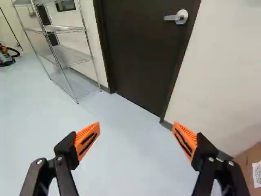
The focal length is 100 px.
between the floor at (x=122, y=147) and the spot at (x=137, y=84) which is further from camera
The spot at (x=137, y=84)
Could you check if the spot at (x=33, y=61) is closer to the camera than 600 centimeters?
Yes
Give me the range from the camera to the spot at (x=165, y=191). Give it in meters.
0.749 meters
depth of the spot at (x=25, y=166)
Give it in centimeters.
84.6 centimeters
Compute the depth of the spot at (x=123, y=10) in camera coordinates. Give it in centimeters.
86.2 centimeters
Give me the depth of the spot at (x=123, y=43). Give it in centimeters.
104.1 centimeters
